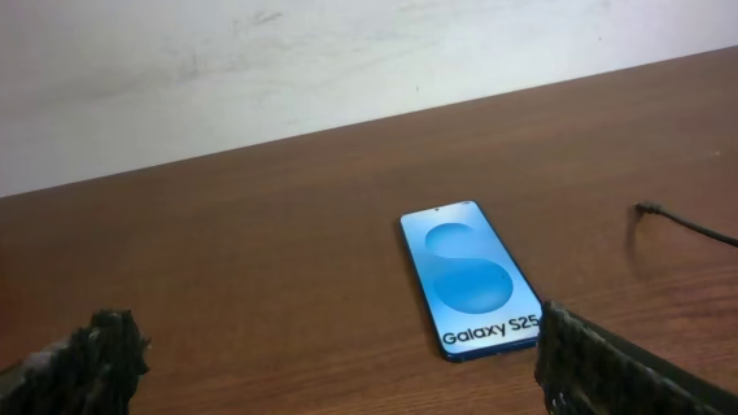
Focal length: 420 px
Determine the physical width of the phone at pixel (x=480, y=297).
7.4 cm

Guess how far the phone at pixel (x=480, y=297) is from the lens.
30.1 cm

